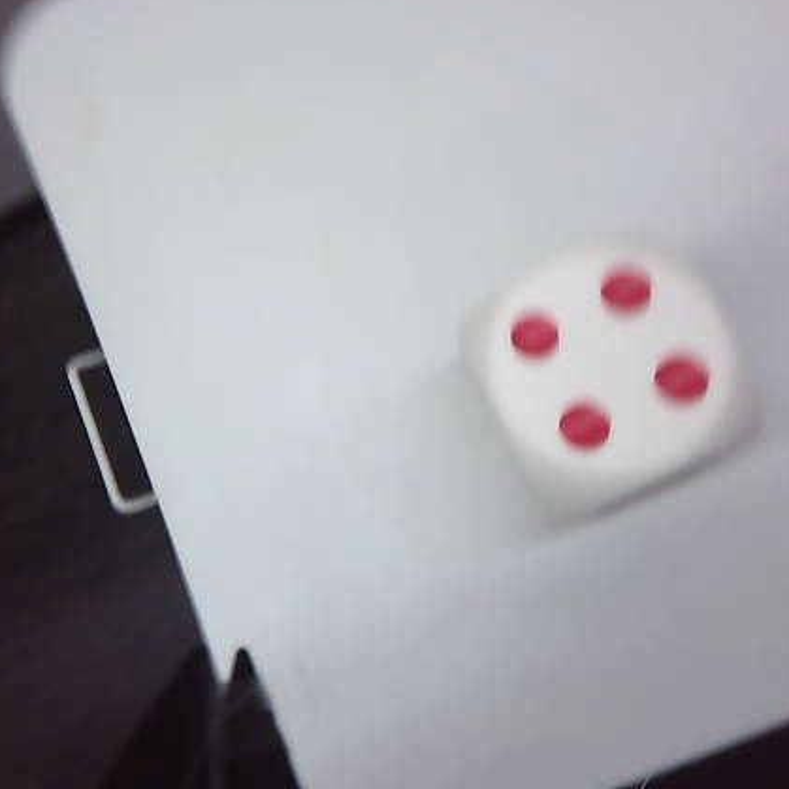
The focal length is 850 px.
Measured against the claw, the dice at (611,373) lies right.
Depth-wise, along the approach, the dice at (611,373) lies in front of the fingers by 7in.
